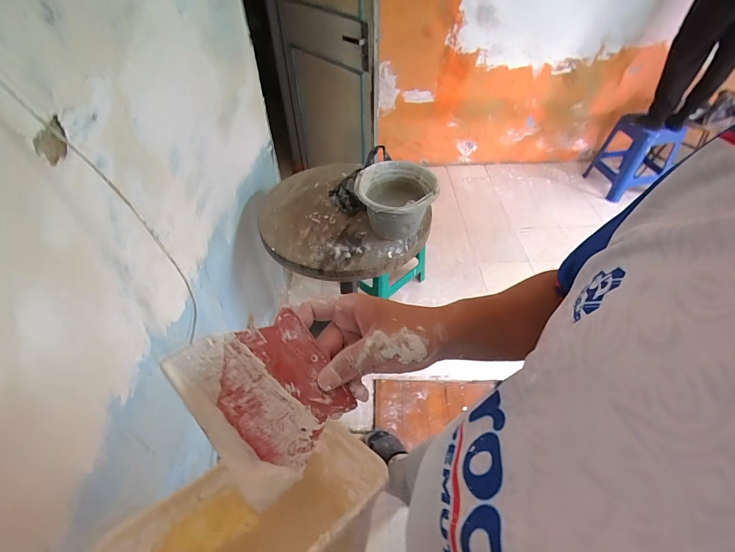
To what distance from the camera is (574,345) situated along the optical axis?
238 mm

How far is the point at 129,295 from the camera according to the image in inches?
27.04

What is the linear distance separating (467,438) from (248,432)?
0.639 ft

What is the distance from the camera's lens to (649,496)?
0.159 metres

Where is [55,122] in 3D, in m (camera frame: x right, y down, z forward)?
(-0.451, -0.222, 0.517)

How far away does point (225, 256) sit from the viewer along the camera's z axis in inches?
46.78

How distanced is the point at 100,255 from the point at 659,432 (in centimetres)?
74.9

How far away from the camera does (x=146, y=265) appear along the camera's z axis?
0.738 meters

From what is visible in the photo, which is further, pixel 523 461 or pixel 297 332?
pixel 297 332

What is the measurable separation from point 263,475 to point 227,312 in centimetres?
111.0

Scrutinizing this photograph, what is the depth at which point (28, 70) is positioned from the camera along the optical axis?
48.7cm

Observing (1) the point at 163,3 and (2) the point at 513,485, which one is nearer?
(2) the point at 513,485

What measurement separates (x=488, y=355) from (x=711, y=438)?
0.752 feet

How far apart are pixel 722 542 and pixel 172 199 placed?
965mm

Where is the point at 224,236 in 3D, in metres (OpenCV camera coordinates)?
(-0.463, -0.128, 1.160)

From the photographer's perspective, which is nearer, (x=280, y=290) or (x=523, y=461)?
(x=523, y=461)

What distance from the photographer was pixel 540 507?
21.3 cm

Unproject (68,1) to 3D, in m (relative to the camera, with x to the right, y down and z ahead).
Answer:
(-0.477, -0.437, 0.570)

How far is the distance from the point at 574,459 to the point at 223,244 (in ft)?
3.732

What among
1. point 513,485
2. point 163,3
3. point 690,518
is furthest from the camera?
point 163,3

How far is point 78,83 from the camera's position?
1.859ft

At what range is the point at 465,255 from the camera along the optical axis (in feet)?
6.754

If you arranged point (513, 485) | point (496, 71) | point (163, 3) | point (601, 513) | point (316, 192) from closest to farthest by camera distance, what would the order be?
point (601, 513) → point (513, 485) → point (163, 3) → point (316, 192) → point (496, 71)
